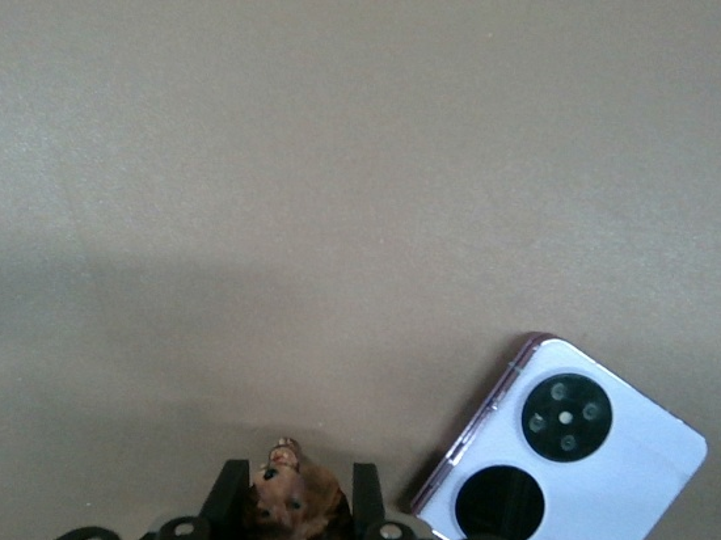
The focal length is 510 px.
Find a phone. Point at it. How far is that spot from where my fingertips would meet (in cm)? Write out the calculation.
Where the fingertips would meet: at (300, 512), depth ~ 16.4 cm
Phone: at (568, 464), depth ~ 17.4 cm
Forward = object depth - fingertip depth = 17.4 - 16.4 = 1.0 cm
Right of the fingertips ~ 9.2 cm
Down from the fingertips ~ -1.2 cm
Total distance = sqrt(forward**2 + right**2 + down**2) = sqrt(1.0**2 + 9.2**2 + (-1.2)**2) = 9.3 cm
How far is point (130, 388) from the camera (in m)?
0.195
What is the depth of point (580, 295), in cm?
18.6
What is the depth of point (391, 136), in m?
0.183
